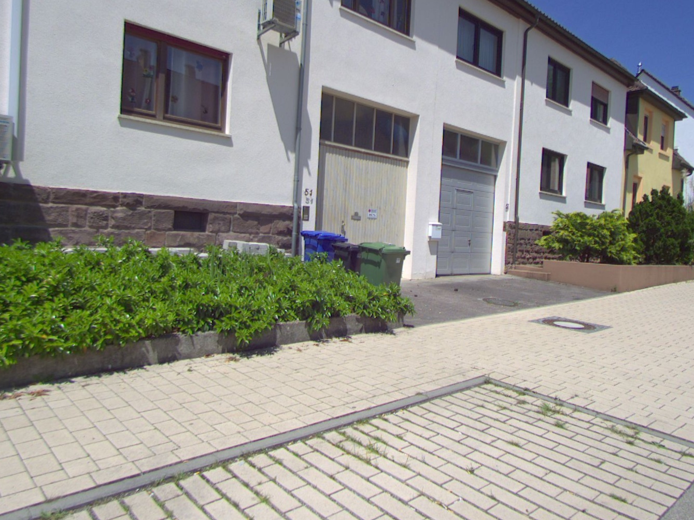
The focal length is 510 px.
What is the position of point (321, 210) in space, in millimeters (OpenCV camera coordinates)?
(-530, -971, 10313)

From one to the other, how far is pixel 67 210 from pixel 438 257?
8828 mm

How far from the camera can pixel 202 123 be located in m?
8.22

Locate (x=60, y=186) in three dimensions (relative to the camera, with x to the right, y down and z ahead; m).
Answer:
(-3.86, -0.96, 6.73)

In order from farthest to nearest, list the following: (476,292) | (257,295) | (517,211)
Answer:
(517,211) > (476,292) > (257,295)

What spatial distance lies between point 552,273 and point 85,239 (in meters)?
11.6

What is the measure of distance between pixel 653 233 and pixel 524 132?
18.9 feet

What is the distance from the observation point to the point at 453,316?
27.1ft

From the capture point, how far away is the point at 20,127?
20.8 ft

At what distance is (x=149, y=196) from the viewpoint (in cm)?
750

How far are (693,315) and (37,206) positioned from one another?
10.8m

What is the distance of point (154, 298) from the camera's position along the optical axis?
5.38 meters

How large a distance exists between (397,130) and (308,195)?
11.2 ft

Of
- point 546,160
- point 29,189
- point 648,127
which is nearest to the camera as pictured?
point 29,189

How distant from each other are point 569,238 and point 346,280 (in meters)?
9.16

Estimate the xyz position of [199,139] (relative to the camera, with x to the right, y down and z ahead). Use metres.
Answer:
(-2.35, -1.86, 8.05)

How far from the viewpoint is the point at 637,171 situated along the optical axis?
836 inches

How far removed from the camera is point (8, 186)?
6234 millimetres

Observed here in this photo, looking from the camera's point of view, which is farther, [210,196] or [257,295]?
[210,196]

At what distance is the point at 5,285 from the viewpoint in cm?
438

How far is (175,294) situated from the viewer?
5.21 meters

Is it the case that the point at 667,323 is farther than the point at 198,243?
Yes

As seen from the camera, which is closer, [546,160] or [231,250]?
[231,250]
